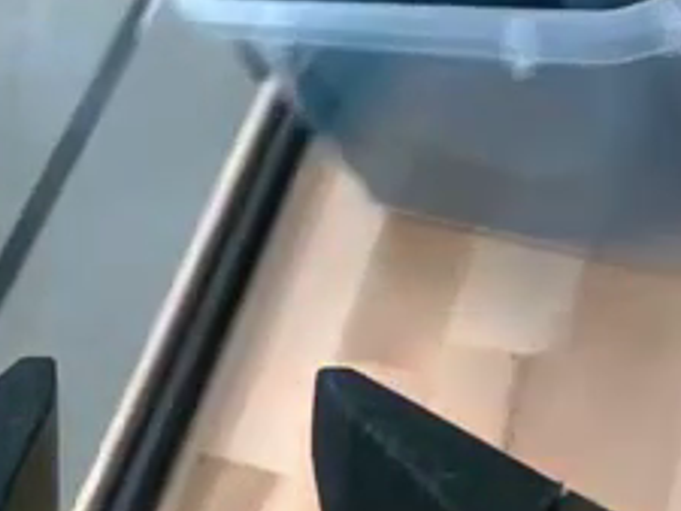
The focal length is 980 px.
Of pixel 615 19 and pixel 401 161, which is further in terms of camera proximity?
pixel 401 161

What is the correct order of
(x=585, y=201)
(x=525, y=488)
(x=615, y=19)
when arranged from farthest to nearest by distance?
(x=585, y=201) → (x=615, y=19) → (x=525, y=488)

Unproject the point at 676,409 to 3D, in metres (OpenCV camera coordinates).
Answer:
(0.109, 0.052, 0.364)

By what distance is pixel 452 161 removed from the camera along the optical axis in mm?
383

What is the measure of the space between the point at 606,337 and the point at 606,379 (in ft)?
0.056

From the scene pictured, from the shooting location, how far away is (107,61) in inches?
80.57

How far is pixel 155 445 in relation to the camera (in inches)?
16.19

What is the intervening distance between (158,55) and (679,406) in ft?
5.731

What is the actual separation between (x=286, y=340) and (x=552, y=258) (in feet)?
0.367

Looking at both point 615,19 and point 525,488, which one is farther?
point 615,19

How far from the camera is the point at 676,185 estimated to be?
1.136 ft

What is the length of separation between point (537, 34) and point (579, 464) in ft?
0.521

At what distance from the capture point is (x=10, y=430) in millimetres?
82

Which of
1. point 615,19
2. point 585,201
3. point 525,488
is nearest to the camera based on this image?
point 525,488

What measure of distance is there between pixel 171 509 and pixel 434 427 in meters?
0.332

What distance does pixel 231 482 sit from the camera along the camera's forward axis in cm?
40.1

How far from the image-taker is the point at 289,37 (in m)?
0.319

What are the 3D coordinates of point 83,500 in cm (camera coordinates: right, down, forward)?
(-11.0, 10.6, 41.1)

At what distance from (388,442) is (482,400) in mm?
304

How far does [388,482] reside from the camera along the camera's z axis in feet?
0.289

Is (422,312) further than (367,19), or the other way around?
(422,312)

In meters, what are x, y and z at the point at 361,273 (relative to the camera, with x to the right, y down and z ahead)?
(0.007, 0.008, 0.437)

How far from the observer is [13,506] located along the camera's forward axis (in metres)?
0.072
